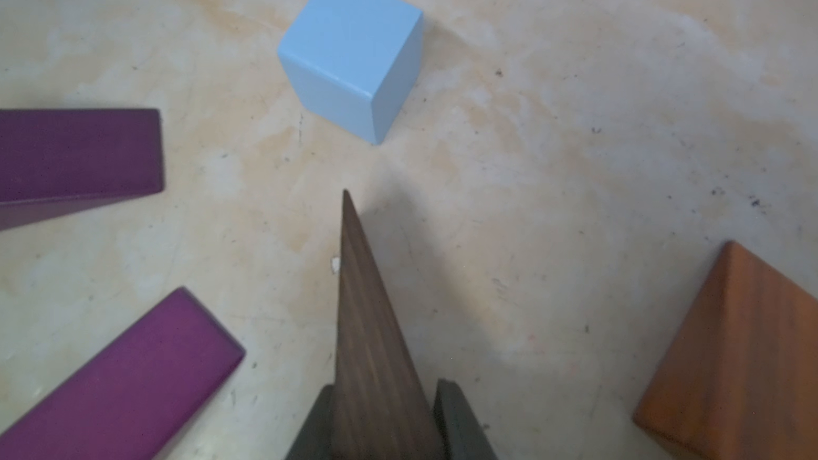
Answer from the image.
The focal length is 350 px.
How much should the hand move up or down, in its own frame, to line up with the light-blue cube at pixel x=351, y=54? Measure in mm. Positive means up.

76

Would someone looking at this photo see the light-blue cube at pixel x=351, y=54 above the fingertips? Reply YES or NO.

YES

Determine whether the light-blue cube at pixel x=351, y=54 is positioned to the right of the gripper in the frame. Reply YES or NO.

NO

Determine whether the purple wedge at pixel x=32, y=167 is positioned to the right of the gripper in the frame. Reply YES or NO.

NO

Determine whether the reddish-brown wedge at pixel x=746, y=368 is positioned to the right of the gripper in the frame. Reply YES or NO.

YES

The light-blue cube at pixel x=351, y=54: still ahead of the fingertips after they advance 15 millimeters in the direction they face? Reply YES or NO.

YES

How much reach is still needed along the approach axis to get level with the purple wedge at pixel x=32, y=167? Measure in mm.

28

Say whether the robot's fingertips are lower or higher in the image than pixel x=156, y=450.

higher

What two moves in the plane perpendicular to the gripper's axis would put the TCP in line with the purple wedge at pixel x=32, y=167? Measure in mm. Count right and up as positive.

[-102, 49]

